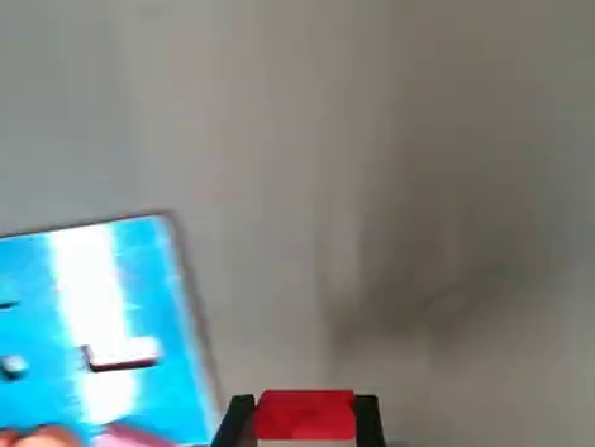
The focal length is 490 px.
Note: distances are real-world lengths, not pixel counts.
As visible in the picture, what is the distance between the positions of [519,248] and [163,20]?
0.148 m

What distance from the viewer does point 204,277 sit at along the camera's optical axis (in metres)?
0.192

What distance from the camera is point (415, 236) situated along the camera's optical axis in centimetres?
17.5

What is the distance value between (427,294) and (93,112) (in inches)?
5.52

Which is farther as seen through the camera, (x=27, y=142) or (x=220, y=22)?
(x=27, y=142)

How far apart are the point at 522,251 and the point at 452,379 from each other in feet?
0.184

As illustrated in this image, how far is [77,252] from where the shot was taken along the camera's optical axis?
196 mm

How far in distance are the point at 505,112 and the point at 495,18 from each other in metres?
0.030

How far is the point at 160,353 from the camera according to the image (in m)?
0.199

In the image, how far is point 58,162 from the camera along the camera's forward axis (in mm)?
192

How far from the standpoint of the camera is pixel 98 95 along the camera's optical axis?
0.606 feet

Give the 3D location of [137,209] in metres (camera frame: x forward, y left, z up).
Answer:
(0.191, 0.060, 0.005)

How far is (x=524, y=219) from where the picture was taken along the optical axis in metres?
0.167

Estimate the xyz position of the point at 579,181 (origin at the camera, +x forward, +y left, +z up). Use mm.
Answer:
(162, -97, 14)

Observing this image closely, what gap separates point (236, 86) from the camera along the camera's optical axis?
176mm

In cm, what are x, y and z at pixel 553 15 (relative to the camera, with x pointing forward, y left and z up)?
(15.4, -8.3, 6.7)

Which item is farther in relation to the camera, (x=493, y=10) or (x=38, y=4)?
(x=38, y=4)

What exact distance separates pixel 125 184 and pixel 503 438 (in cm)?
17.7

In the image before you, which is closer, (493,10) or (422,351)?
(493,10)

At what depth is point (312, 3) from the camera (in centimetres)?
16.6

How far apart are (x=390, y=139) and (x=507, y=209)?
48mm
